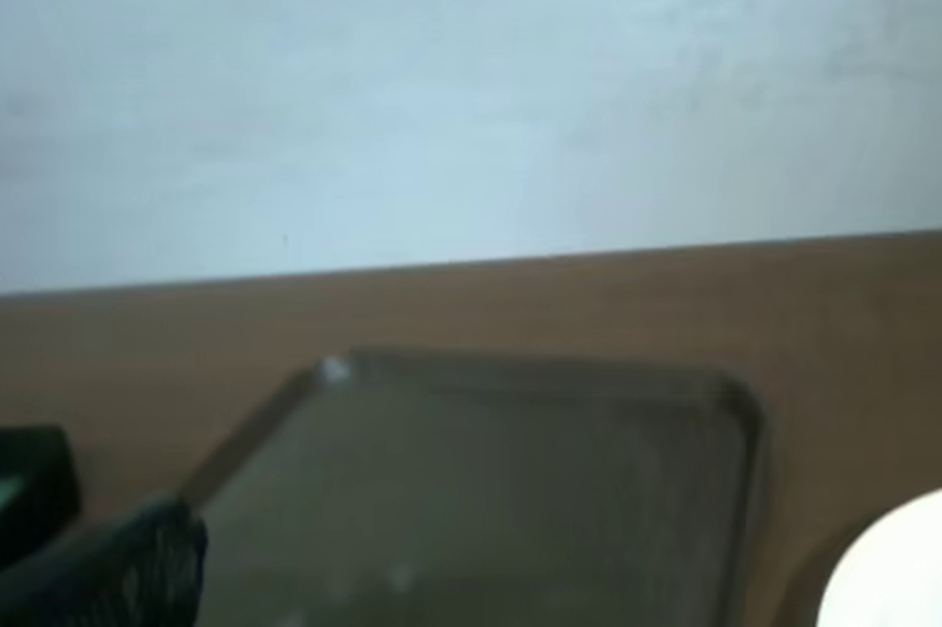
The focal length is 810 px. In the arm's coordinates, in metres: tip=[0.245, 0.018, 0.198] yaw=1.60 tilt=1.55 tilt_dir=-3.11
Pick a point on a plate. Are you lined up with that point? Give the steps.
Plate: pixel (911, 605)
Going straight down, the gripper lands: below the image
Error right in the image ≈ 0.101 m
Error up in the image ≈ 0.150 m
Image right, in the arm's axes = (cos(yaw), sin(yaw)) = (cos(1.60), sin(1.60)) = (-0.029, 1.000)
Image up, in the arm's axes = (-sin(yaw), cos(yaw)) = (-1.000, -0.029)
Move = error right × image right + error up × image up = 0.101 × (-0.029, 1.000) + 0.150 × (-1.000, -0.029) = (-0.153, 0.097) m
Target = tip + move = (0.245, 0.018) + (-0.153, 0.097) = (0.092, 0.115) m
Length of the move = √((-0.153)² + 0.097²) = 0.181 m
Lined up (within 0.02 m)? 0.181 ≥ 0.02, so no
